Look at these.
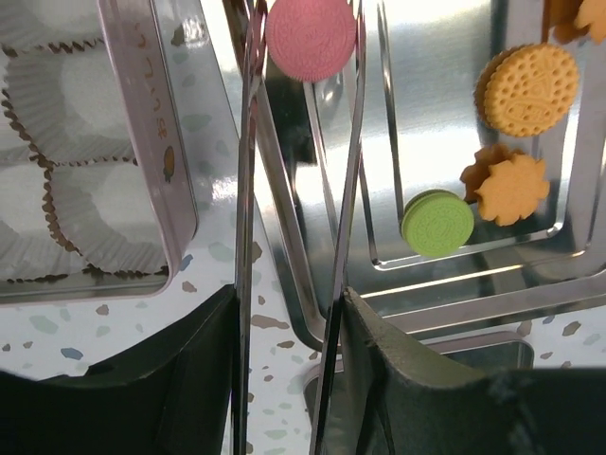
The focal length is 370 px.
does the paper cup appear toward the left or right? left
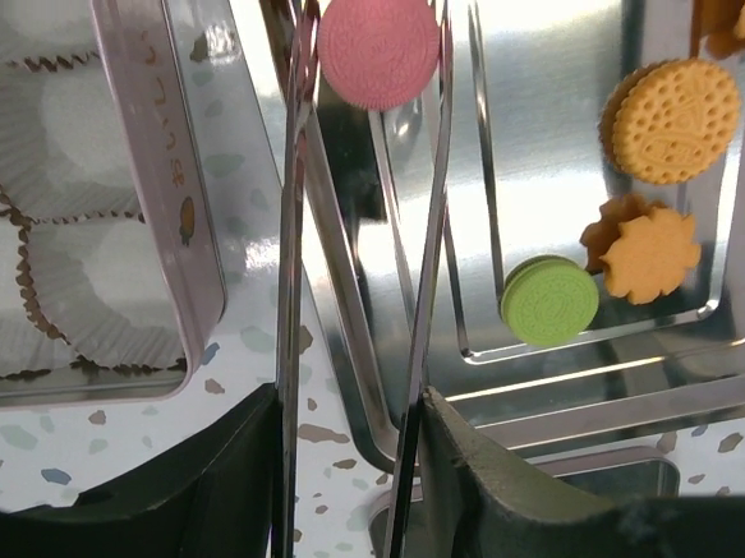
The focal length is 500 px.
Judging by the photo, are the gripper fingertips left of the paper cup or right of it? right
